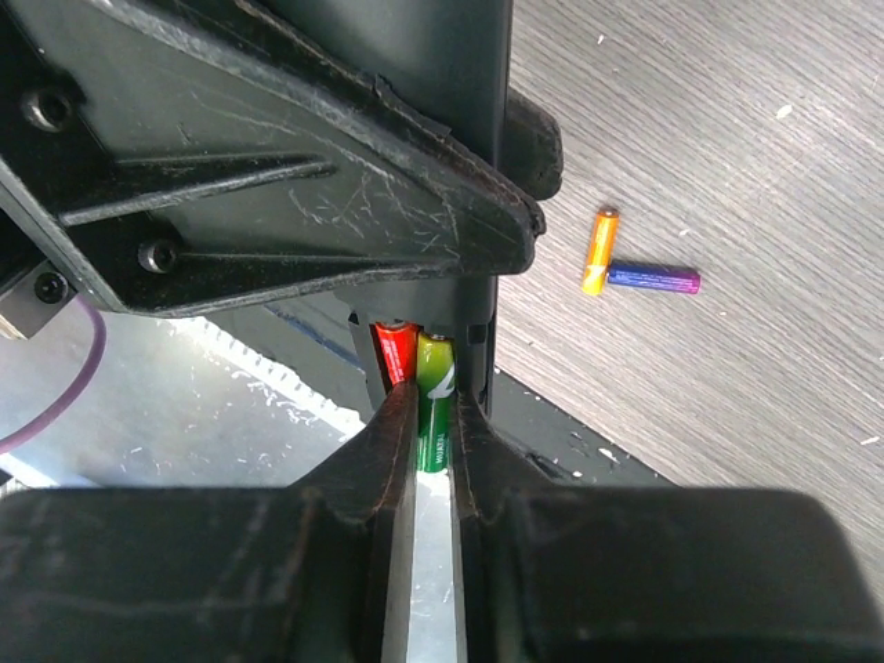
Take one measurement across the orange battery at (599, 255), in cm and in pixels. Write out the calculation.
Actual span: about 4.4 cm
Edges: (590, 294), (610, 208)
Apparent span = sqrt((610 - 590)^2 + (294 - 208)^2) = 88 px
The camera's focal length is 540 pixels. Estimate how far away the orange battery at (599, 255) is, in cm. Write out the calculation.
Depth = focal length * actual span / apparent span = 540 * 4.4 / 88 = 27.0 cm
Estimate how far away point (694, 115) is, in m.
0.226
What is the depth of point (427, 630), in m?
0.527
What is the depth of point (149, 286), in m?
0.106
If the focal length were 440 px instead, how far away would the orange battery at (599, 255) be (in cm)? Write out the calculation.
Depth = focal length * actual span / apparent span = 440 * 4.4 / 88 = 22.0 cm
